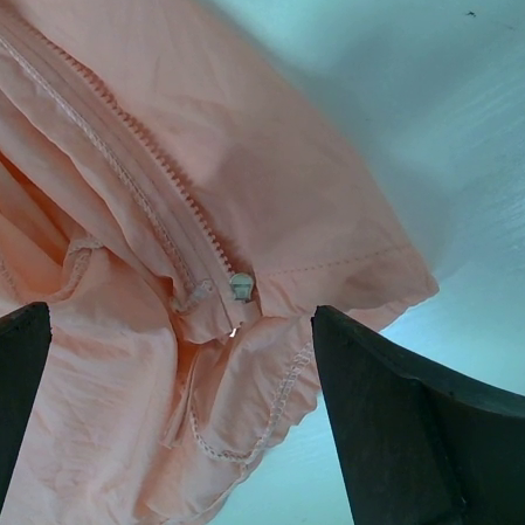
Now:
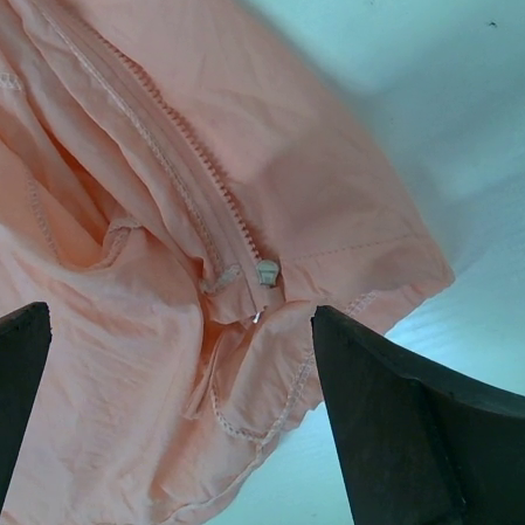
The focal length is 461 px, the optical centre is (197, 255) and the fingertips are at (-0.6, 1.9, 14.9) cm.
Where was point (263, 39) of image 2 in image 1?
[221, 37]
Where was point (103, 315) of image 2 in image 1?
[72, 338]
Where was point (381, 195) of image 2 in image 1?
[359, 206]
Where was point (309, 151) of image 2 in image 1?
[278, 161]
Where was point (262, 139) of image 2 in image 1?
[226, 148]
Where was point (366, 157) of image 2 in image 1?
[340, 164]
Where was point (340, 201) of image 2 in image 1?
[314, 213]
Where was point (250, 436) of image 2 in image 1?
[233, 457]
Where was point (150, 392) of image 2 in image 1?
[128, 410]
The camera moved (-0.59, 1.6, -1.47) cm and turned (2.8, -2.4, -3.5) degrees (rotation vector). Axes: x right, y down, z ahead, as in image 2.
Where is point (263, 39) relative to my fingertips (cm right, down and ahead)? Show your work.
In image 1: (221, 37)
Lens distortion: small
Corrected for the turn = (221, 37) rotated by (-2.8, 2.4, 3.5) degrees = (252, 66)
Parallax in y = 66 - 39 = 27 px
Pixels from centre = 66 - 255 = -189 px
Depth = (focal length · move down - pixels from centre · move ahead) / parallax = (461 · 1.6 - (-189) · (-1.47)) / 27 = (737.6 - 277.83) / 27 = 459.77 / 27 = 17.0 cm
Right of the camera = (x - centre x) · depth / focal length = (263 - 197) · 17.0 / 461 = 2.4 cm
Down from the camera = (y - centre y) · depth / focal length = (39 - 255) · 17.0 / 461 = -8.0 cm
Offset = (right, down, depth) - fingertips = (2.4, -8.0, 17.0) - (-0.6, 1.9, 14.9) = (3.0, -9.9, 2.1) cm
Would closing now pinch that exact spot? no
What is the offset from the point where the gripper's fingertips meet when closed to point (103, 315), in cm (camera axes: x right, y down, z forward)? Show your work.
In image 1: (72, 338)
Lens distortion: small
Corrected for the turn = (72, 338) rotated by (-2.8, 2.4, 3.5) degrees = (86, 353)
Parallax in y = 353 - 315 = 38 px
Pixels from centre = 353 - 255 = 98 px
Depth = (focal length · move down - pixels from centre · move ahead) / parallax = (461 · 1.6 - 98 · (-1.47)) / 38 = (737.6 - (-144.06)) / 38 = 881.66 / 38 = 23.2 cm
Right of the camera = (x - centre x) · depth / focal length = (103 - 197) · 23.2 / 461 = -4.7 cm
Down from the camera = (y - centre y) · depth / focal length = (315 - 255) · 23.2 / 461 = 3.0 cm
Offset = (right, down, depth) - fingertips = (-4.7, 3.0, 23.2) - (-0.6, 1.9, 14.9) = (-4.1, 1.1, 8.3) cm
Would closing now pinch that exact spot? no
